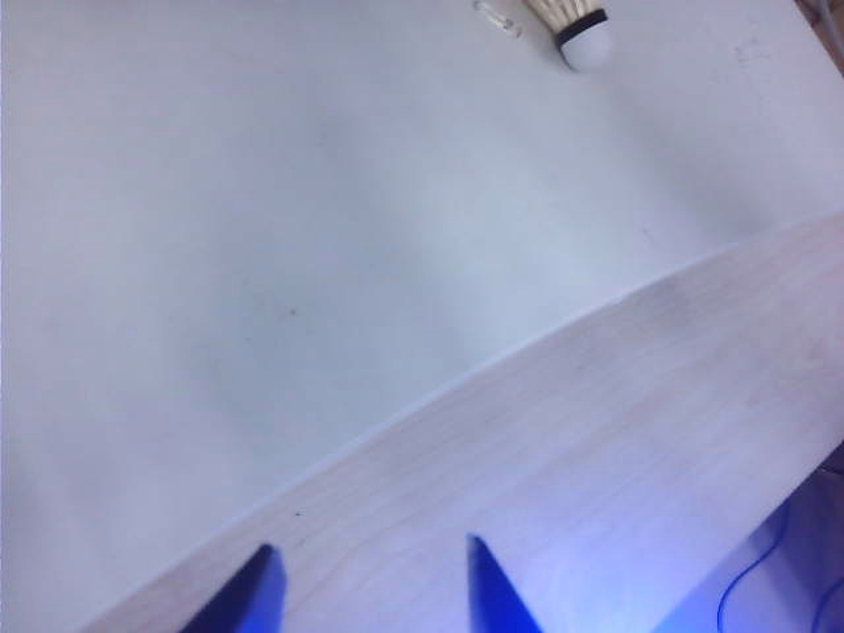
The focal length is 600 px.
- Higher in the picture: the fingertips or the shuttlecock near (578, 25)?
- The shuttlecock near (578, 25) is higher in the picture.
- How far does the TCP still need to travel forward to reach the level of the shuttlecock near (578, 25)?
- Roughly 0.281 m ahead of the tips.
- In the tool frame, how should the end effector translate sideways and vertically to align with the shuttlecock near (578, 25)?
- You'd move 0.081 m to the right and 0.061 m up.
